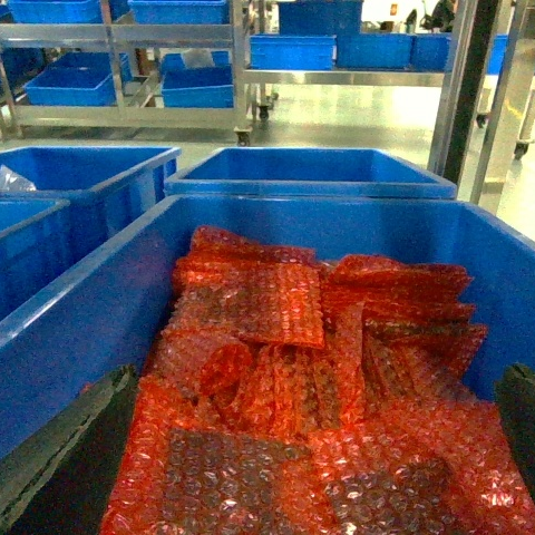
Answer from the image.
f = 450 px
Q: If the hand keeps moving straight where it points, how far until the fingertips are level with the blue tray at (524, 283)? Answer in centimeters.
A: 23.8 centimetres.
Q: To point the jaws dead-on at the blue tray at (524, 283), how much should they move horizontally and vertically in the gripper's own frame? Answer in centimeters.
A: Right by 19.2 centimetres, down by 11.7 centimetres.
